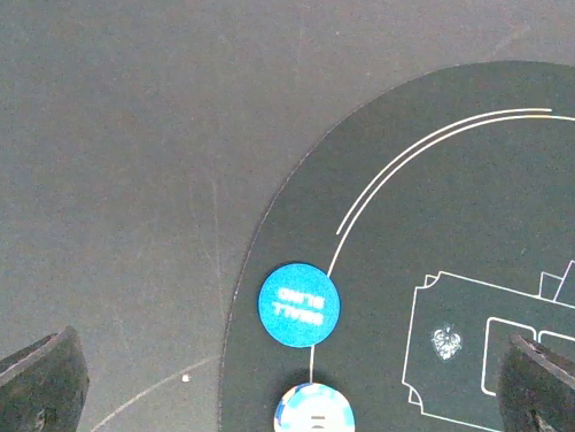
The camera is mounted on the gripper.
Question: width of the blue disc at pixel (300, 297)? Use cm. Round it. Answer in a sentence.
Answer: I'd estimate 5 centimeters.

